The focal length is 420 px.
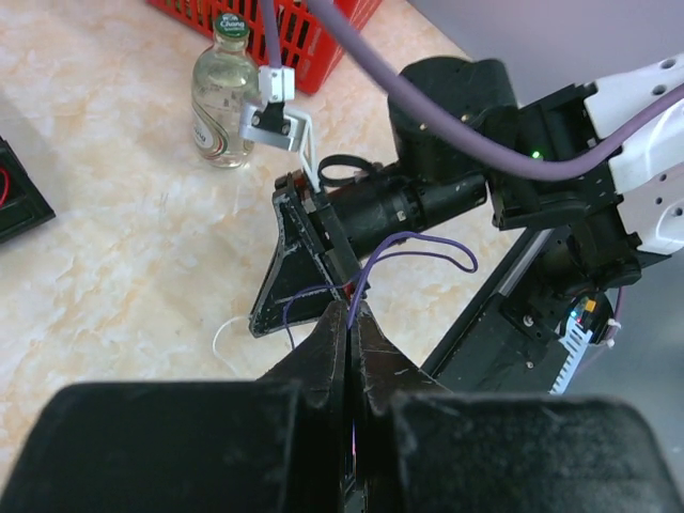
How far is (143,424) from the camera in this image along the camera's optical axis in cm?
3.2

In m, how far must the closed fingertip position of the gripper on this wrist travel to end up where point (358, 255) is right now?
0.15

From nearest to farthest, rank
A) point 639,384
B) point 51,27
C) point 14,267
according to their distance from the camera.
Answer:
point 14,267 → point 51,27 → point 639,384

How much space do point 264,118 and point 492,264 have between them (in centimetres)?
36.9

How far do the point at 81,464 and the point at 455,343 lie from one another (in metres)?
0.47

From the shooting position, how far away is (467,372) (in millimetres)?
455

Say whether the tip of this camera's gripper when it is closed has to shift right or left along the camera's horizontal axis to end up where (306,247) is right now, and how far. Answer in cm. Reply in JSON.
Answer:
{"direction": "left", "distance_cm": 2.9}

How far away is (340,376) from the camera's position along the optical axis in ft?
0.27

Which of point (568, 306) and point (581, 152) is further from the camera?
point (568, 306)

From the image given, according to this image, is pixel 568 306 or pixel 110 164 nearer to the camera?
pixel 110 164

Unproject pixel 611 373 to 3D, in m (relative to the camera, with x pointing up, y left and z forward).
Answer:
(-0.145, -0.330, 0.516)

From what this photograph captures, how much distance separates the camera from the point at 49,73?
449 mm

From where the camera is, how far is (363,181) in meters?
0.29

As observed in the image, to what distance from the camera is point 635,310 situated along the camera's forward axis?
22.48 inches

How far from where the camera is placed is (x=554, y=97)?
26.9cm

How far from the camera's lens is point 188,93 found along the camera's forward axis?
1.616 feet

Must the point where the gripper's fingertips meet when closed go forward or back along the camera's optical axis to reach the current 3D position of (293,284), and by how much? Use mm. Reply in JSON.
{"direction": "forward", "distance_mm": 160}

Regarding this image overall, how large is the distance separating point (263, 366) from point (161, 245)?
156mm

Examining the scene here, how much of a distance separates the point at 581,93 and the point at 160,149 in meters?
0.40

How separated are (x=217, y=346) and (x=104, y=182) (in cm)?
20.5

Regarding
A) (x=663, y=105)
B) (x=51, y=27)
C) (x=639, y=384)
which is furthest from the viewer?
(x=639, y=384)

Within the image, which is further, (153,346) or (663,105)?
(153,346)

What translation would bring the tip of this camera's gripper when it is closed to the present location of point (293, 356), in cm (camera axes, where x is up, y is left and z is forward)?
(-0.3, 1.3, -5.5)

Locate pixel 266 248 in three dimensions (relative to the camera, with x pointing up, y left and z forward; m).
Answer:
(0.009, 0.086, 0.445)

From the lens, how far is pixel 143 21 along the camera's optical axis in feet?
1.68

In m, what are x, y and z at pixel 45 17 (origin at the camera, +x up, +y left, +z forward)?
(0.274, 0.346, 0.474)

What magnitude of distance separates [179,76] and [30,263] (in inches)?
10.60
